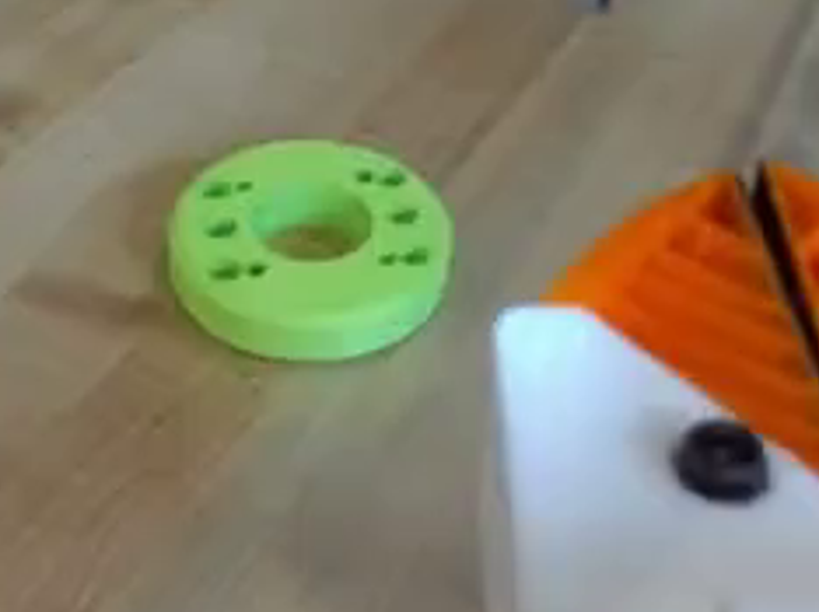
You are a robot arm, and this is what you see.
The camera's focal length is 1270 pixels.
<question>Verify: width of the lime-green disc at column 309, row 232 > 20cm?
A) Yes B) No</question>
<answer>B)</answer>
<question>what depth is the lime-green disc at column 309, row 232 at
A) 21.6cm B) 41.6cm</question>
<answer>B)</answer>
